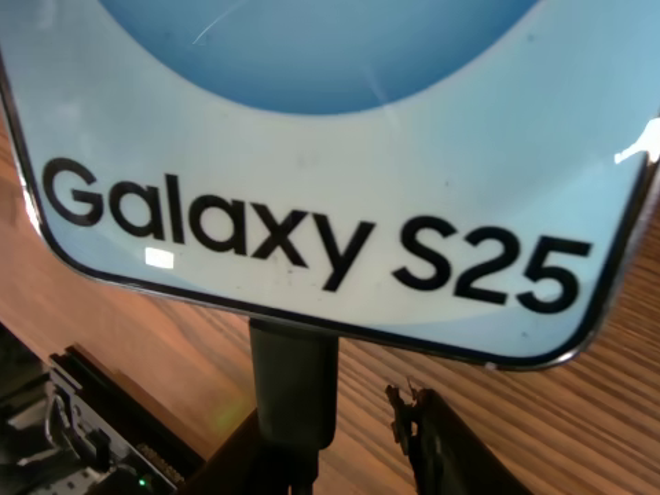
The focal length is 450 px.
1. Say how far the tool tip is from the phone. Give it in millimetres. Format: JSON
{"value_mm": 66}
